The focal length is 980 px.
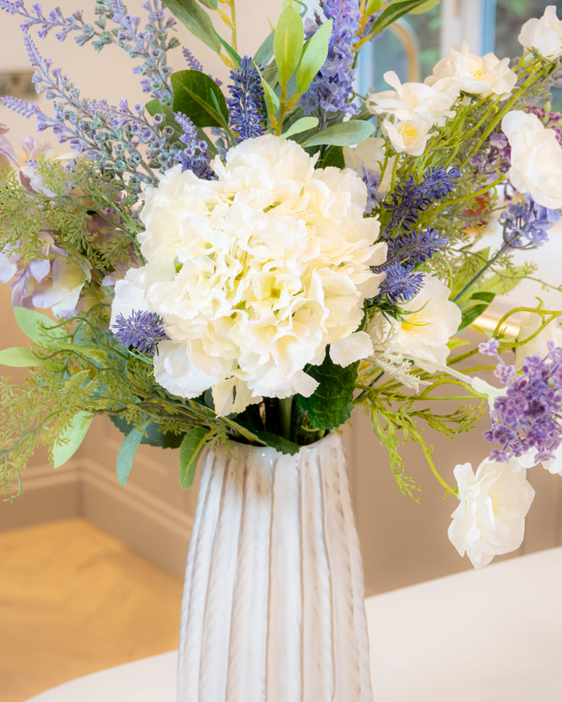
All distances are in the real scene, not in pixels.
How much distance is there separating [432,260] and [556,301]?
86 cm

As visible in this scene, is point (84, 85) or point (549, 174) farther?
point (84, 85)

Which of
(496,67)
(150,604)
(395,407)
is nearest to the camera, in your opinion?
(496,67)

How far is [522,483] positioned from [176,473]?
6.10ft

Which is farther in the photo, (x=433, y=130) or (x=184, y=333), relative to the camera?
(x=433, y=130)

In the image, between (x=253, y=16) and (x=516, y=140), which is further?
(x=253, y=16)

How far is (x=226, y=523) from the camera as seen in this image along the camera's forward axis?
0.60 m

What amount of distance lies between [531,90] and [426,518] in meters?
1.17

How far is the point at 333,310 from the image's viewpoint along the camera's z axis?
1.53ft

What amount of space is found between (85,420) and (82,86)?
2192 millimetres

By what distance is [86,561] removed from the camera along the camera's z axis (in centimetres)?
247

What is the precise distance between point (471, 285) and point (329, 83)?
190mm

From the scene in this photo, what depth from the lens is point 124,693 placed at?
2.76ft

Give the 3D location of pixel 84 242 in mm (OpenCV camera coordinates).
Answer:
(-109, -60, 543)

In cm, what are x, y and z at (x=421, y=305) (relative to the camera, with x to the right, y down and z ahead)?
(8, -2, 52)

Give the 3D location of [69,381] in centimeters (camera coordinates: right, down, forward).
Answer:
(-12, 2, 55)

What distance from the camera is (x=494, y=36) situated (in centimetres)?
308

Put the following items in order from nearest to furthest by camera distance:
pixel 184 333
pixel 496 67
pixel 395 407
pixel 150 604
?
pixel 184 333 < pixel 496 67 < pixel 395 407 < pixel 150 604

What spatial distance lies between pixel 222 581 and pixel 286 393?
17 cm

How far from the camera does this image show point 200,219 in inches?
18.2

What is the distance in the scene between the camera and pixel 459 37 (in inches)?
108

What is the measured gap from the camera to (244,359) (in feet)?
1.52

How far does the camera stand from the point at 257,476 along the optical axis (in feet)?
1.93
